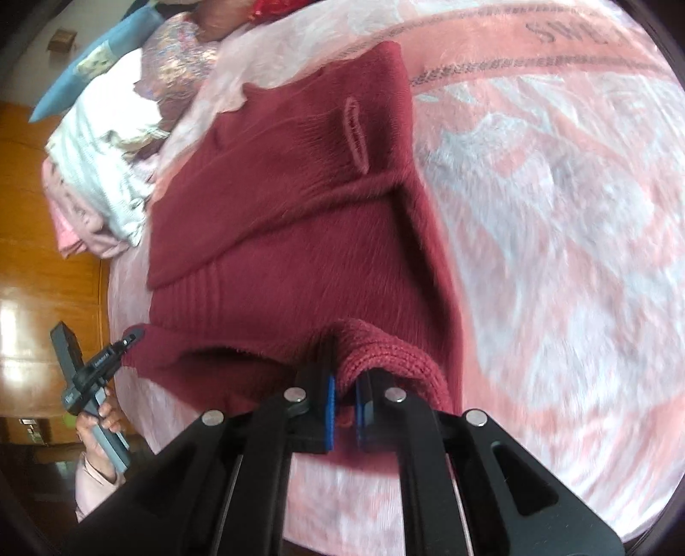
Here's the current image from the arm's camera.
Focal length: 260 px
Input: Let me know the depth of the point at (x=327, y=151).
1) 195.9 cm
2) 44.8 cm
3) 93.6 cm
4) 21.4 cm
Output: 4
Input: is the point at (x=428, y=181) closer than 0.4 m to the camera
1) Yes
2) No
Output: 1
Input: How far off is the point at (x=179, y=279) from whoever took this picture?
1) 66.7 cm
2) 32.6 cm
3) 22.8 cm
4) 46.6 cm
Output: 2
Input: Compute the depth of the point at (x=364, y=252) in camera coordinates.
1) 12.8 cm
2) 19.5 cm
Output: 2
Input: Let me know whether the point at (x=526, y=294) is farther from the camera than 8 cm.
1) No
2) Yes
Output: 2
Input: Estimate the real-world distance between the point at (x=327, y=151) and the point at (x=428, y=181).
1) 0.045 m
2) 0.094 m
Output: 2
